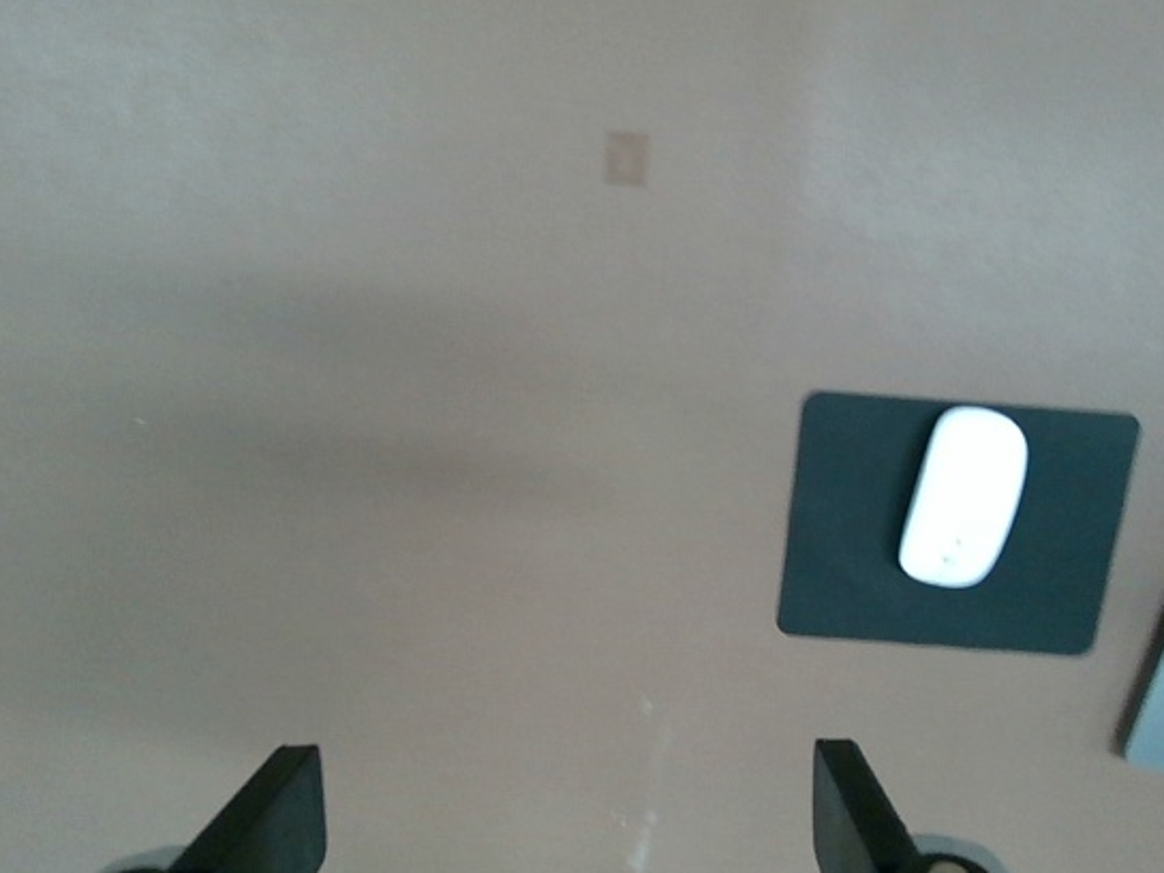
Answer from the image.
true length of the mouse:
4 inches
